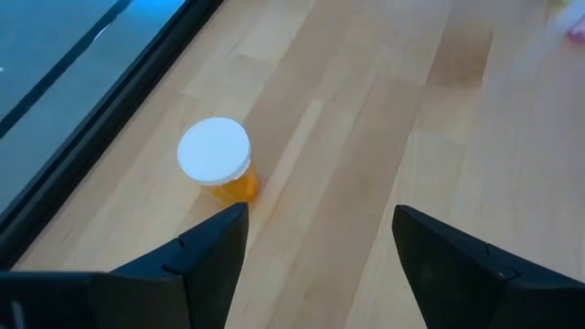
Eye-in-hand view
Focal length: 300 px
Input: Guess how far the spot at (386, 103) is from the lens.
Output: ~27.3 cm.
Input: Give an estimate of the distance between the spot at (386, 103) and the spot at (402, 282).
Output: ~15.5 cm.
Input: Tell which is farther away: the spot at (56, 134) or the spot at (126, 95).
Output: The spot at (56, 134).
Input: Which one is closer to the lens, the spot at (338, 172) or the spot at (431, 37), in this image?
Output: The spot at (338, 172).
